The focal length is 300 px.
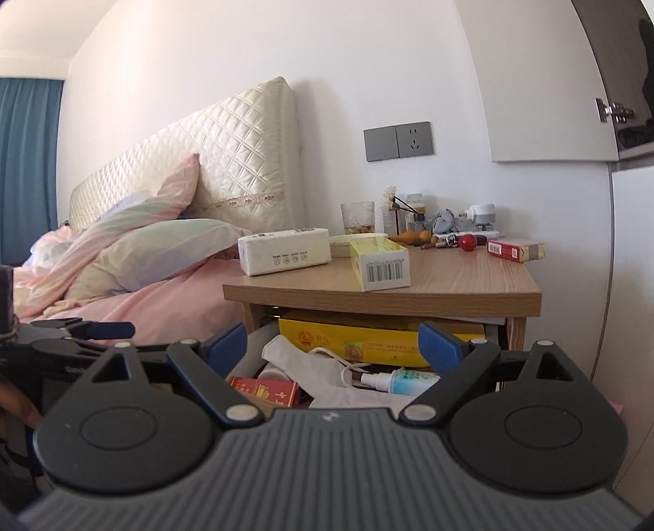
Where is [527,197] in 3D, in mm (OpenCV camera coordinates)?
(465, -133, 609)

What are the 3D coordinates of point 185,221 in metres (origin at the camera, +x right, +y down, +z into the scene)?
(-0.311, -0.066, 0.590)

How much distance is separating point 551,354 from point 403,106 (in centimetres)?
75.3

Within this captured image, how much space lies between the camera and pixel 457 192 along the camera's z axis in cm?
68.4

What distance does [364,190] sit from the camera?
0.784m

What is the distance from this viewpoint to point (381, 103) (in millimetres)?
720

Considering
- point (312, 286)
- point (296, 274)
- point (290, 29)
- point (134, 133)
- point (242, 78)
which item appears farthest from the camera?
point (134, 133)

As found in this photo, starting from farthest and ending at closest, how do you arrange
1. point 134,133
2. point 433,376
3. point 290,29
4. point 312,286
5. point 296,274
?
point 134,133 → point 290,29 → point 296,274 → point 312,286 → point 433,376

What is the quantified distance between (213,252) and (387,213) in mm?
406

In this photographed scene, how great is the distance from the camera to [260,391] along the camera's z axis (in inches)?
12.99

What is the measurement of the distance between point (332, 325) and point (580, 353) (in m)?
0.730

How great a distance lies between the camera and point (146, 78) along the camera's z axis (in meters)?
1.114

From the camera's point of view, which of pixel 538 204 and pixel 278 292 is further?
pixel 538 204

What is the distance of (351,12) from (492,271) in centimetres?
82.9

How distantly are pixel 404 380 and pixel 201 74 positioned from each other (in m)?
1.207

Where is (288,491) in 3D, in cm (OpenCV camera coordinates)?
(-0.7, 3.7, 3.6)

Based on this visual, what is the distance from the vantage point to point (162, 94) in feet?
3.503

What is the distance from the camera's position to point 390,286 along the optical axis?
31.4 cm

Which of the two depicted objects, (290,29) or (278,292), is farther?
(290,29)

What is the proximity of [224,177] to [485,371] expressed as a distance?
0.837 m

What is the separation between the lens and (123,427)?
0.140ft

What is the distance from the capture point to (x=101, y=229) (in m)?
0.521

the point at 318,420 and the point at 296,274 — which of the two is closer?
the point at 318,420
